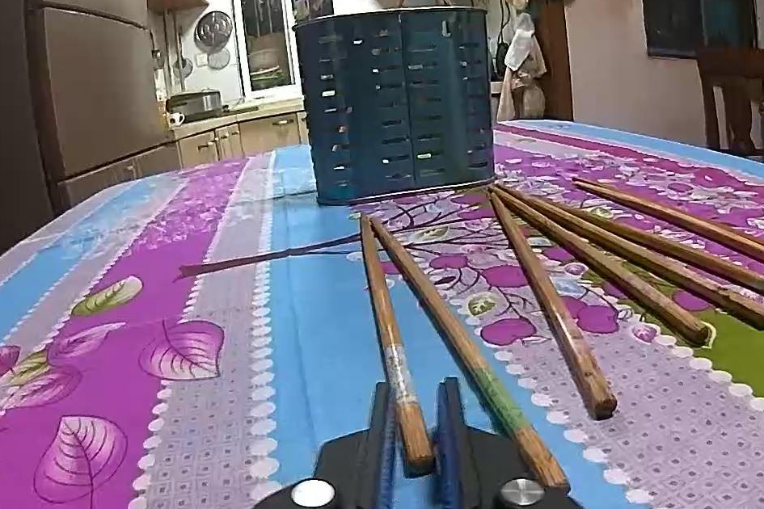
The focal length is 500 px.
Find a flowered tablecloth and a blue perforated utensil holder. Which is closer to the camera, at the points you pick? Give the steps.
Flowered tablecloth: at (221, 283), depth ≈ 24.3 cm
Blue perforated utensil holder: at (403, 105), depth ≈ 34.8 cm
Comparison: 24.3 < 34.8
Answer: flowered tablecloth
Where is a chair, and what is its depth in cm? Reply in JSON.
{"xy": [729, 90], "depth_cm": 165.1}
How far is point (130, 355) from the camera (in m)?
0.177
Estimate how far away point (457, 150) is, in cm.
37.0
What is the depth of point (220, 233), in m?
0.330
